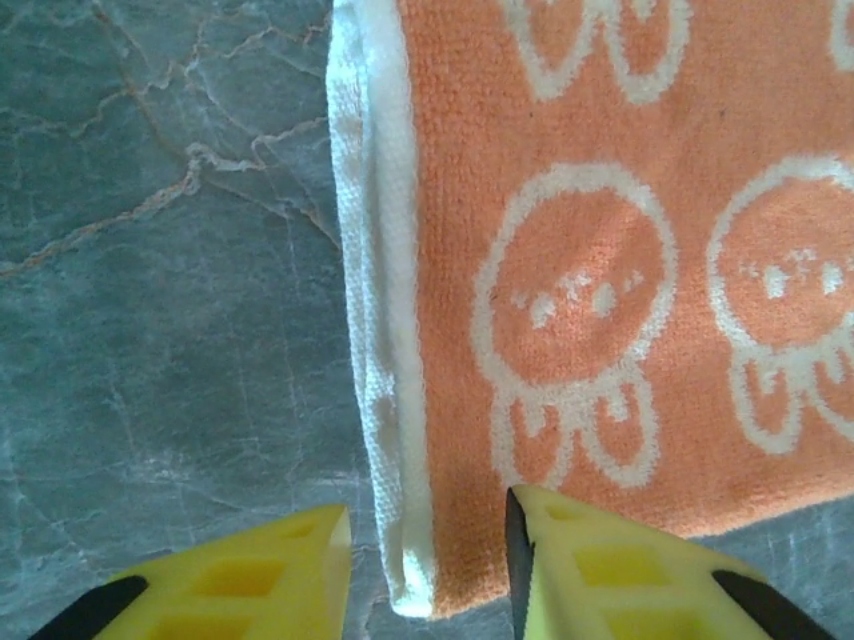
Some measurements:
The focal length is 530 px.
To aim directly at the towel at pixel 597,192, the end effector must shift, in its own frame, up.
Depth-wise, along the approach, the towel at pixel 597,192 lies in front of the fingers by 4.5 cm.
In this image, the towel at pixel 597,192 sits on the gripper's right.
